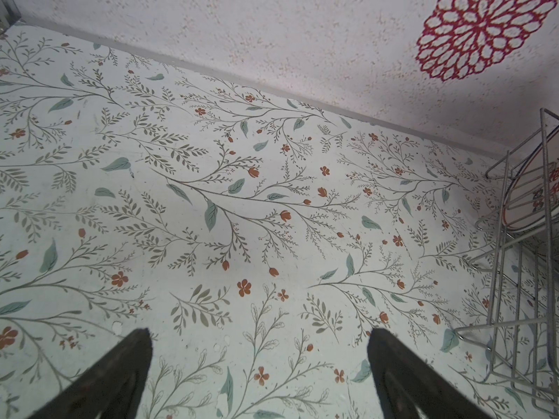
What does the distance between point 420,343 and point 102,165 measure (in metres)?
0.434

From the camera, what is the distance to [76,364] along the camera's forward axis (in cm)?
18.6

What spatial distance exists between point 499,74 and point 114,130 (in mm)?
643

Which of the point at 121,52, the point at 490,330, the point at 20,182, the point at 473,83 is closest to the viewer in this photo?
the point at 20,182

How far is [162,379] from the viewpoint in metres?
0.202

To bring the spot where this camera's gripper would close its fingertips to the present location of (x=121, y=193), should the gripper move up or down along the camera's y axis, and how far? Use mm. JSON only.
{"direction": "up", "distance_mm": 68}

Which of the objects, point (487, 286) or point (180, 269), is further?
point (487, 286)

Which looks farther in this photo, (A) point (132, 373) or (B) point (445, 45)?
(B) point (445, 45)

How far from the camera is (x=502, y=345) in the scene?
33.3cm

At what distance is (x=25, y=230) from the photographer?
215 millimetres

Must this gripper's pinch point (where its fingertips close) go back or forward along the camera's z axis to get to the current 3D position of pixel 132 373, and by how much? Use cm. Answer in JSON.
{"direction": "back", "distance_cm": 2.2}

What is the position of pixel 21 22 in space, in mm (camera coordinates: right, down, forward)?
(-399, -272, 326)

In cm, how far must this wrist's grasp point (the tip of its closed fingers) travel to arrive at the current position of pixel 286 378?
17.6

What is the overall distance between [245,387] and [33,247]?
0.243 m

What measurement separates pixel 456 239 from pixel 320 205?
23.4 centimetres

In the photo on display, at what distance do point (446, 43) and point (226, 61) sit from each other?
0.374 metres

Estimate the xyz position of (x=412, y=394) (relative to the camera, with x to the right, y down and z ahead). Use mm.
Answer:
(43, 56, 80)

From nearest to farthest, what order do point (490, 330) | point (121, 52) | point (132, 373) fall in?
point (132, 373) < point (490, 330) < point (121, 52)

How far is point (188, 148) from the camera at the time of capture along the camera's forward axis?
1.042 ft

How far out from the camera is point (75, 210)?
0.237m

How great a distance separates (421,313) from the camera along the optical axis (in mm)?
316

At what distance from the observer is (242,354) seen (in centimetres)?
23.0

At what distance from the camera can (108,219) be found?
0.244 m

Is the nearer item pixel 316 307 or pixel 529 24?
pixel 316 307

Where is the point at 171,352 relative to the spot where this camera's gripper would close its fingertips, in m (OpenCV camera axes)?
(-0.092, 0.075, 0.118)

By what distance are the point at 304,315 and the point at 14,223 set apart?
0.314 meters

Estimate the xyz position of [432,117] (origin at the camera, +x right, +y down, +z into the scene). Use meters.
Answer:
(0.323, -0.184, 0.531)
